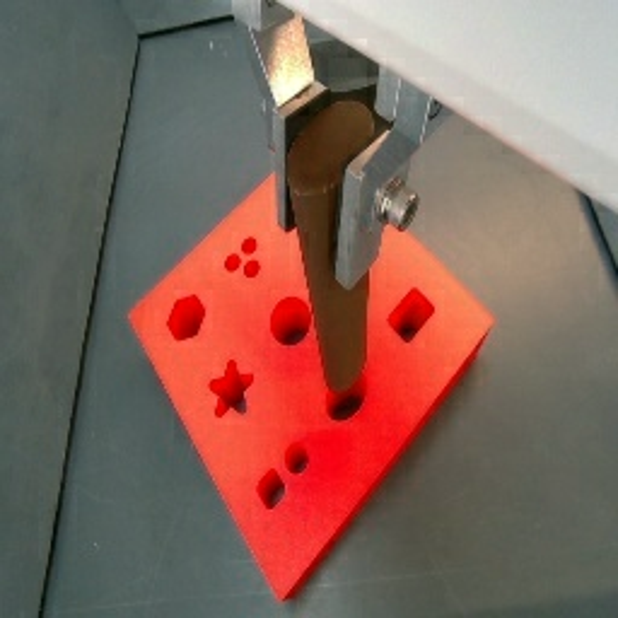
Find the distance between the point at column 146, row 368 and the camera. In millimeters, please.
382 millimetres

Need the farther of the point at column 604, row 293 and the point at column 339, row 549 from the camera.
the point at column 604, row 293

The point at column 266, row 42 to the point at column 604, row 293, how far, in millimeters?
378 millimetres

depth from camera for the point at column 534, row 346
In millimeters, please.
340 millimetres

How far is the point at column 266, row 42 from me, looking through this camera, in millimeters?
116 millimetres

